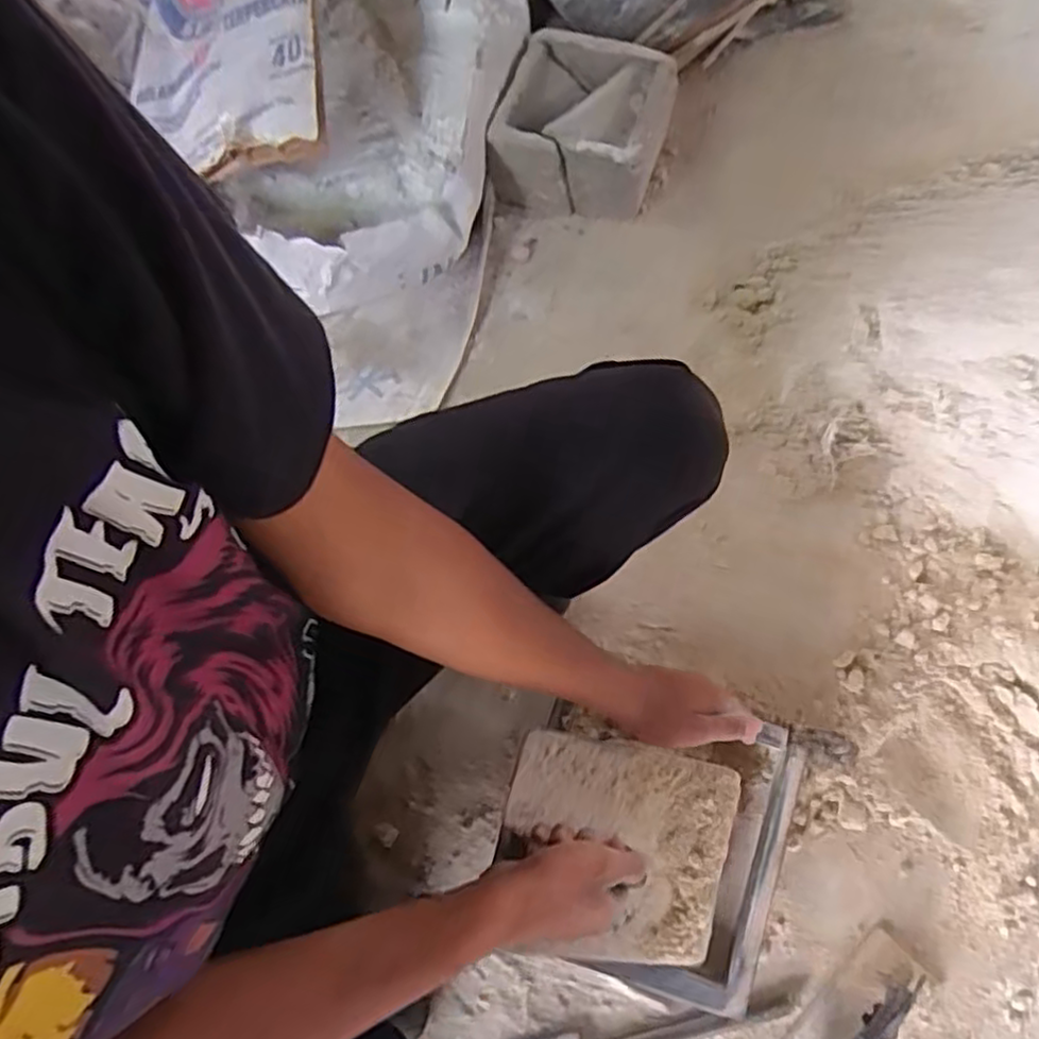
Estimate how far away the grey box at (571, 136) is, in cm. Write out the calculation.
Edge pixels: (582, 34), (583, 217)
Real size ~ 24.1 cm
Apparent size = sqrt((583 - 582)**2 + (217 - 34)**2) = 183 px
Focal length ~ 730 px
Depth = focal length * real size / apparent size = 730 * 24.1 / 183 = 96.1 cm
